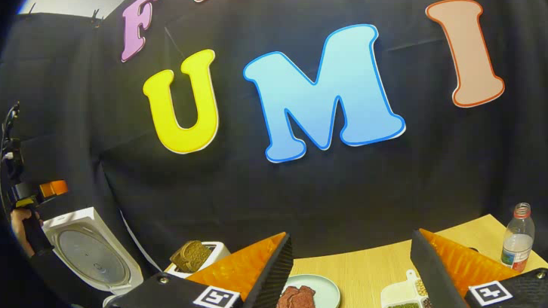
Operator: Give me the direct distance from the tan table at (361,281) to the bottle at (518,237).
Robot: 36.9 centimeters
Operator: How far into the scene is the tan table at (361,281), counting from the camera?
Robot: 47.6 centimeters
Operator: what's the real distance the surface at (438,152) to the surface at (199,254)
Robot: 63.9 centimeters
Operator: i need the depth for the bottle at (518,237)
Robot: 21.2 centimeters
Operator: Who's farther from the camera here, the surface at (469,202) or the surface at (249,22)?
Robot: The surface at (249,22)
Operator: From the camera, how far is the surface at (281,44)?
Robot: 52.7 centimeters
